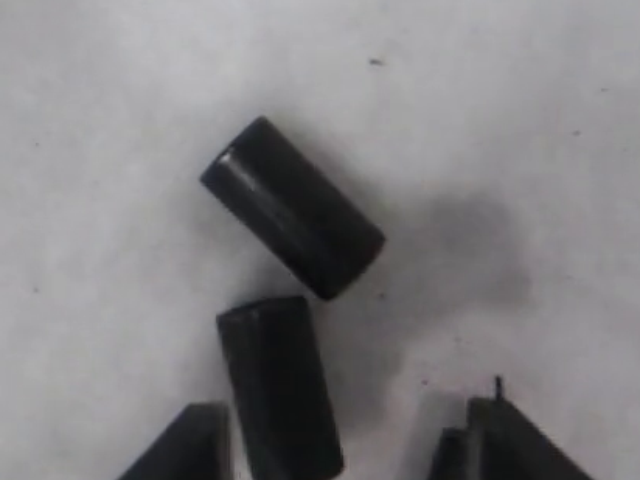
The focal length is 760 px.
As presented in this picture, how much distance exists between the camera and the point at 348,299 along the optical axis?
17.1 cm

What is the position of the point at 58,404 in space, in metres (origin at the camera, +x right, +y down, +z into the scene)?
(-0.054, 0.034, 0.160)

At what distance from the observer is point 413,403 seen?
0.172 metres

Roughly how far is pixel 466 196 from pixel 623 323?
0.160 ft

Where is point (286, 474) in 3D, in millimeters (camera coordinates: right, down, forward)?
(-6, 46, 150)

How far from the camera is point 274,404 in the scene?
0.150 metres

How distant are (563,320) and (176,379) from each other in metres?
0.089

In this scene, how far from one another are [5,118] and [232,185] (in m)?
0.050

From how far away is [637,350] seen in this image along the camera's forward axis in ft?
0.594

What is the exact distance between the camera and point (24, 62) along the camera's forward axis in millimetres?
161

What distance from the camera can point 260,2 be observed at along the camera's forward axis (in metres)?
0.170

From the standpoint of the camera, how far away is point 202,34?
0.168 meters

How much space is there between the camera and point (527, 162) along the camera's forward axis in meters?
0.179

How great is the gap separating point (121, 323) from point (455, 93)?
0.296 feet

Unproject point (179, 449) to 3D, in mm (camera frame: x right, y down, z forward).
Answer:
(-18, 27, 98)

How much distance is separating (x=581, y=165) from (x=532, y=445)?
0.331ft

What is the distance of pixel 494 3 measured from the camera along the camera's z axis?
17.9 centimetres
